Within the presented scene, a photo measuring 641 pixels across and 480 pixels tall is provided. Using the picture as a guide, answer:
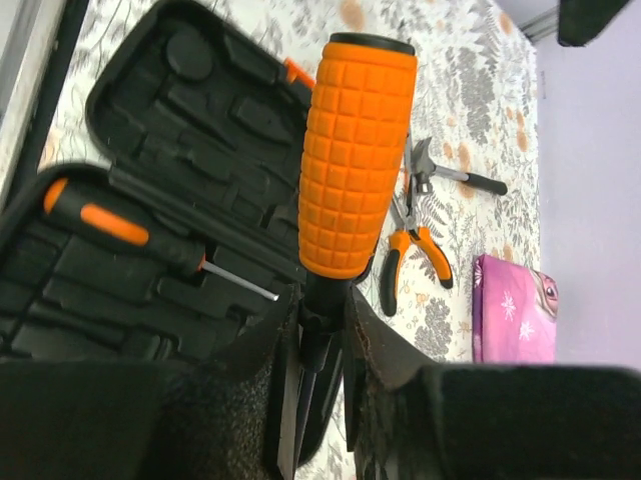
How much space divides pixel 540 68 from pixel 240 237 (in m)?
0.76

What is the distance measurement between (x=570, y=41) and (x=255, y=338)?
0.540ft

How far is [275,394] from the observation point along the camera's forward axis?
7.3 cm

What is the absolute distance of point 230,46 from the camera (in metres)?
0.30

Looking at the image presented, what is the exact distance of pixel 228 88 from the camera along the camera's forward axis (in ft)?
1.03

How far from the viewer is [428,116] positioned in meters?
0.51

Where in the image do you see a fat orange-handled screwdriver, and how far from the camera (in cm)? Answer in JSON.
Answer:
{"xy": [356, 149], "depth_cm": 9.6}

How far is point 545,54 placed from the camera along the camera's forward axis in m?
0.77

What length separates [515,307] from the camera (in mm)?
540

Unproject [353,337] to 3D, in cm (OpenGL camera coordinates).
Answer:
(0.7, -2.3, -9.7)

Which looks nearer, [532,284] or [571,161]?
[532,284]

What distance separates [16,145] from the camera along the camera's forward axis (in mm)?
235

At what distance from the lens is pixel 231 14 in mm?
340

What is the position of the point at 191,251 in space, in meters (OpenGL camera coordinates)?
(-0.089, -0.005, -0.264)

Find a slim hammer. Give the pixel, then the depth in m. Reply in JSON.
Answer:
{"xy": [455, 176], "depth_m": 0.519}

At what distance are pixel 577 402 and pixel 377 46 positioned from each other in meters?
0.08

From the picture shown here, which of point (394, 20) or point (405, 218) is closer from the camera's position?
point (405, 218)

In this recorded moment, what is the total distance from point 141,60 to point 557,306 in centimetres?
64.8

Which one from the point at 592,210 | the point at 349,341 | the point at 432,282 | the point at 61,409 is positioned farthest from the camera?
the point at 592,210
